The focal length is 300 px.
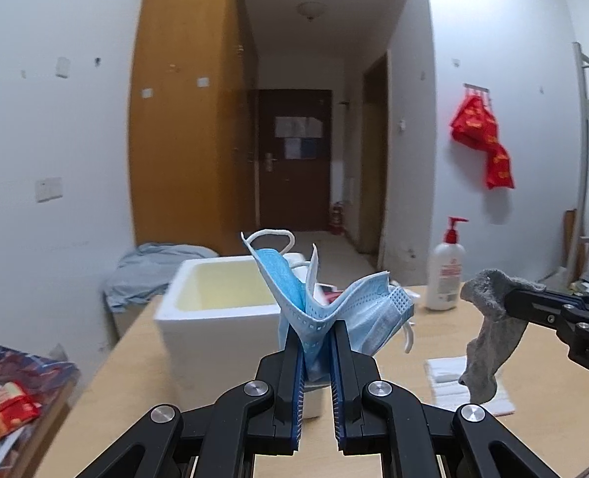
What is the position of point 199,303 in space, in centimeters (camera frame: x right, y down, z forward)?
(-13.8, 9.2, 41.7)

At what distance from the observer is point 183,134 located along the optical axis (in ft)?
5.33

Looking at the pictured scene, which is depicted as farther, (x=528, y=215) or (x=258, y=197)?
(x=258, y=197)

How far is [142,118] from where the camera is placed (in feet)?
5.19

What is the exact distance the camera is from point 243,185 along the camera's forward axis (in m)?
2.82

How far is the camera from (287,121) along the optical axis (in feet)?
13.23

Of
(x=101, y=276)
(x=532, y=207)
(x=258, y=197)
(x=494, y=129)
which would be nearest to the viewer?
(x=101, y=276)

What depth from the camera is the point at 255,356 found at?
29.0 centimetres

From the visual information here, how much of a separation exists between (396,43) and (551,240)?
2042 mm

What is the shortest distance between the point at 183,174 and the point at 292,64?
3049mm

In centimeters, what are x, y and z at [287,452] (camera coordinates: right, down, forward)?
(-0.3, 5.6, 6.6)

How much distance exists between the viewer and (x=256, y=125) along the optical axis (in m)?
3.94

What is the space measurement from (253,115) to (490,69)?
280.1cm

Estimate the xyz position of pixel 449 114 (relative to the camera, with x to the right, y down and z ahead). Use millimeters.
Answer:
(916, -765, 1550)

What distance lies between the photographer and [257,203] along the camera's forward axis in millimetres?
4278

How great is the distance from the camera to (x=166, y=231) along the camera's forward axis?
5.810ft

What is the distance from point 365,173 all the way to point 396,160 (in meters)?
0.86

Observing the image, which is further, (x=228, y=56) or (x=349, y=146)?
(x=349, y=146)

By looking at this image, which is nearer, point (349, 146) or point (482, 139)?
point (482, 139)

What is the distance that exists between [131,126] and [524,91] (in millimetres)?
2636

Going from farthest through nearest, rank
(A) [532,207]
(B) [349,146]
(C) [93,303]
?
(B) [349,146], (A) [532,207], (C) [93,303]

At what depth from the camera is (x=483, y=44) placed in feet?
4.65

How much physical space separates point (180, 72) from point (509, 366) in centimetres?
196.6
